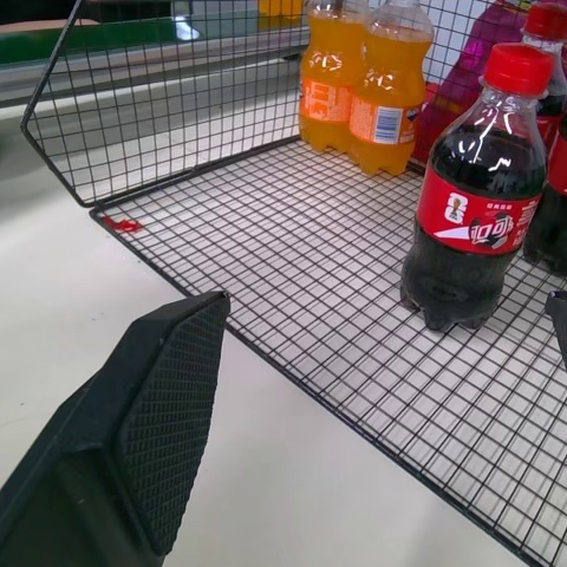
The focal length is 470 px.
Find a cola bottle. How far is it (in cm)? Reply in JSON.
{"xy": [482, 183], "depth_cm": 22.0}
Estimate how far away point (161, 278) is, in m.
0.291
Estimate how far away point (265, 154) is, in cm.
44.1
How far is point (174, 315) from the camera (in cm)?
7.8
